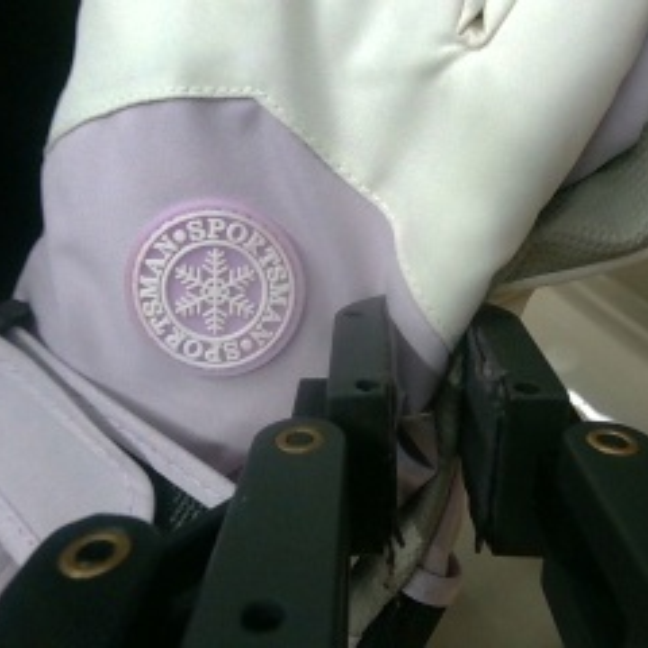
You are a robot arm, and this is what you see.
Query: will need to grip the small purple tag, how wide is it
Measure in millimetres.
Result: approximately 30 mm
